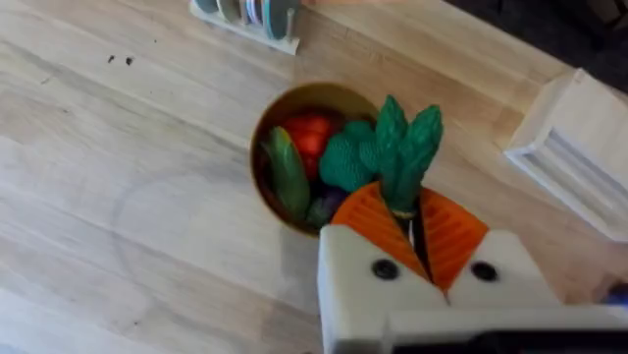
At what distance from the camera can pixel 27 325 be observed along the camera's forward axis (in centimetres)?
36.2

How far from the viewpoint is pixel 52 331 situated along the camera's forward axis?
1.196 feet

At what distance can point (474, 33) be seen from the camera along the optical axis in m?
0.454

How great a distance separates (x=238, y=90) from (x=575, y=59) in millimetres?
1508

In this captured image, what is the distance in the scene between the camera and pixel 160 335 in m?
0.376

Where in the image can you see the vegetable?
(404, 155)

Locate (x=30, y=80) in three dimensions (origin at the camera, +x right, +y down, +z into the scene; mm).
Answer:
(-302, -108, 384)

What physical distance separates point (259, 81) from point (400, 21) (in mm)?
192

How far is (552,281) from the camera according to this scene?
43.7 cm

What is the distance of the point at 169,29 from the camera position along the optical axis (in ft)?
1.337

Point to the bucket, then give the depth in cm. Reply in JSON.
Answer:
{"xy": [267, 200], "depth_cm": 31.4}

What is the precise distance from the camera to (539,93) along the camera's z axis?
0.457 m

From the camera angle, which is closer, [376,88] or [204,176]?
[204,176]

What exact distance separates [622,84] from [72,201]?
181.7 centimetres

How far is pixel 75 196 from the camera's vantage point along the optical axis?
1.244 feet

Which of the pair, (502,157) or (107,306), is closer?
(107,306)

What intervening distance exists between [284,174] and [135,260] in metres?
0.191

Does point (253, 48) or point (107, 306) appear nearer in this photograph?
point (107, 306)

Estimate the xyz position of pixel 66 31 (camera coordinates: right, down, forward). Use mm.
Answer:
(-270, -163, 394)
